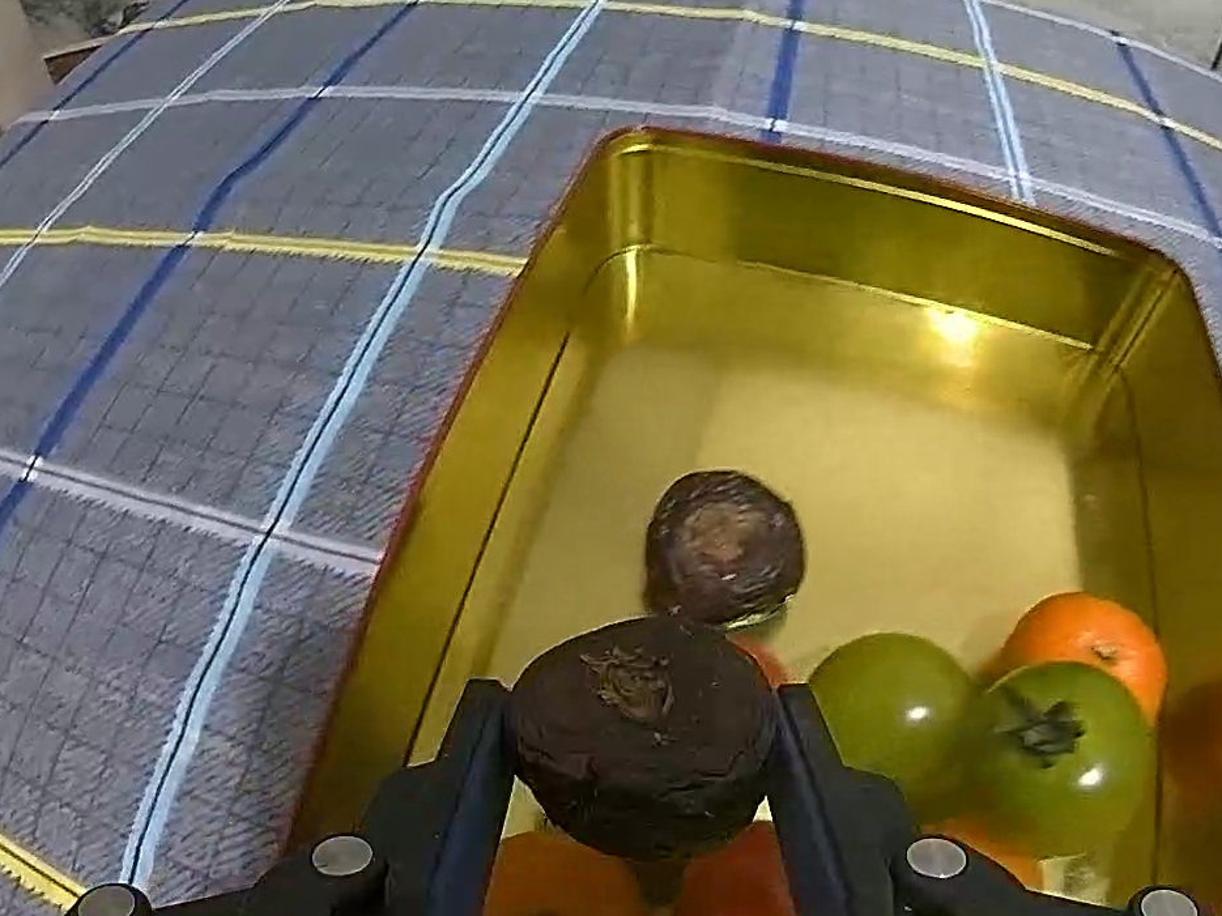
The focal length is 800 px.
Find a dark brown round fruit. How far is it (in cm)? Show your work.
Position in the image: (722, 537)
Opposite edges: (646, 548), (803, 548)
Apparent size = 803 - 646 = 157 px
Real size ~ 3.4 cm
Distance = focal length * real size / apparent size = 800 * 3.4 / 157 = 17.3 cm
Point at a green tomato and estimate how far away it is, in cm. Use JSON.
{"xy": [1056, 762], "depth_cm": 11.1}
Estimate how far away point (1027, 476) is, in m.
0.21
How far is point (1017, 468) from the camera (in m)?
0.21
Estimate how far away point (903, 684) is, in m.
0.14
